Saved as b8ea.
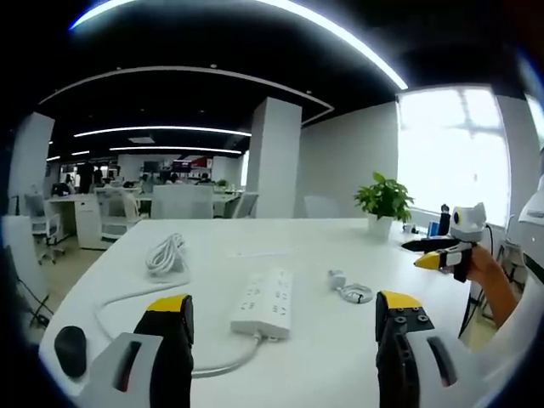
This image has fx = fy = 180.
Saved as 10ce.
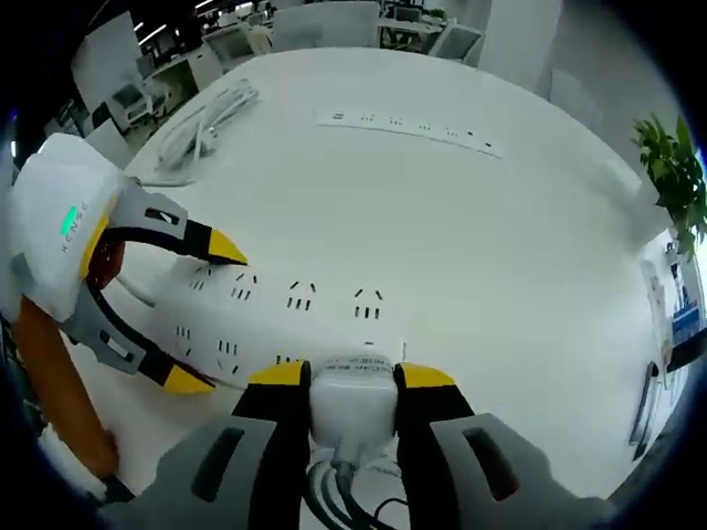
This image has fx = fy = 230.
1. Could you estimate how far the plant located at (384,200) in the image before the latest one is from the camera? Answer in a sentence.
The plant located at (384,200) in the image before the latest one sits 82.9 centimeters from the camera.
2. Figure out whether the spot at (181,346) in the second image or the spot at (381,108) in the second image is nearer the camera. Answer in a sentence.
The nearer to the camera, of the spot at (381,108) in the second image and the spot at (181,346) in the second image, is the spot at (181,346) in the second image.
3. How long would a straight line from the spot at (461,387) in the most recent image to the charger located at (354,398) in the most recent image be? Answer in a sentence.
The Euclidean distance from the spot at (461,387) in the most recent image to the charger located at (354,398) in the most recent image measures 11.6 centimeters.
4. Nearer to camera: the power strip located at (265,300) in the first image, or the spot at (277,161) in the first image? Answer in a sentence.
Of the spot at (277,161) in the first image and the power strip located at (265,300) in the first image, the one nearer the lens is the power strip located at (265,300) in the first image.
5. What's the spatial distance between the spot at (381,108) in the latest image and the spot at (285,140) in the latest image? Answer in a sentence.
The vector from the spot at (381,108) in the latest image to the spot at (285,140) in the latest image has a length of 16.2 centimeters.
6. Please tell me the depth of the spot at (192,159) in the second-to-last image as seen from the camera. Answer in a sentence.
From the lens, the spot at (192,159) in the second-to-last image is about 468.5 centimeters away.
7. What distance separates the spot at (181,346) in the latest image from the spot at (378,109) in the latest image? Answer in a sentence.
The spot at (181,346) in the latest image and the spot at (378,109) in the latest image sit about 38.9 centimeters from each other.
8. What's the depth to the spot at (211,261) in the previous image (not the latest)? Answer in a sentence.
The depth of the spot at (211,261) in the previous image (not the latest) is 48.0 centimeters.
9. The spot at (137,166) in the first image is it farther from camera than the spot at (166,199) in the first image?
yes
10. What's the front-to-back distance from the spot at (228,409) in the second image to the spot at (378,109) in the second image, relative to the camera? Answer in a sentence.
From the camera, the spot at (378,109) in the second image is more distant than the spot at (228,409) in the second image by 16.6 centimeters.
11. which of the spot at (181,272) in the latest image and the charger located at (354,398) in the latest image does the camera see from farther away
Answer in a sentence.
Between the spot at (181,272) in the latest image and the charger located at (354,398) in the latest image, the more distant from the lens is the spot at (181,272) in the latest image.
